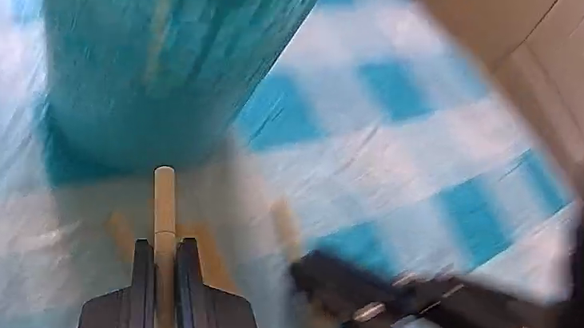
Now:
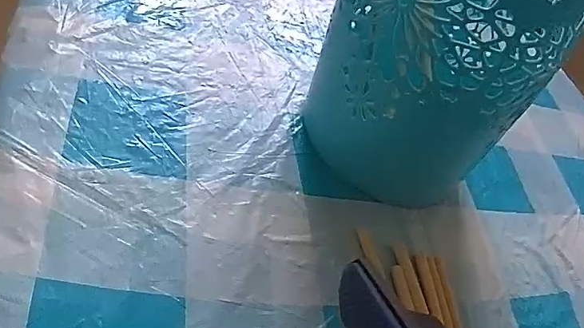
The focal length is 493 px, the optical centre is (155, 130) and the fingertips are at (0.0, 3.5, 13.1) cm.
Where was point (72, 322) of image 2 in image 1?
out of view
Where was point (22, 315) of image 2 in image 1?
out of view
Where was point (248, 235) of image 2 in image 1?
out of view
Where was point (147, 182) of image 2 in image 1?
out of view
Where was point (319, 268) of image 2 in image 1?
[74, 264]
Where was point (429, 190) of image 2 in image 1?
[190, 149]
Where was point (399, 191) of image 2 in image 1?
[155, 158]
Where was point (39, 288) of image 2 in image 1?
out of view
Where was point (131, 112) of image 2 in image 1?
out of view
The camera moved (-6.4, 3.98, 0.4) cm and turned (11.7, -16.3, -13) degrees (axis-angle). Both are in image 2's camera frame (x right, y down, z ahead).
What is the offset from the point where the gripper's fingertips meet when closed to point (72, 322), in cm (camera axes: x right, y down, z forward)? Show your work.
Same point in image 1: out of view, so can't triangulate
Depth ≈ 16.0 cm
Right of the camera ≈ -2.9 cm
Down from the camera ≈ 6.7 cm
From the fingertips = (right, down, depth) - fingertips = (-2.9, 6.7, 16.0) - (0.0, 3.5, 13.1) = (-2.9, 3.2, 2.9) cm
Between the fingers? no
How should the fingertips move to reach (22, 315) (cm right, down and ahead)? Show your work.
Same point in image 1: out of view, so can't triangulate
Depth ≈ 15.8 cm
Right of the camera ≈ -4.6 cm
Down from the camera ≈ 6.4 cm
From the fingertips = (right, down, depth) - fingertips = (-4.6, 6.4, 15.8) - (0.0, 3.5, 13.1) = (-4.6, 2.9, 2.7) cm
Between the fingers? no
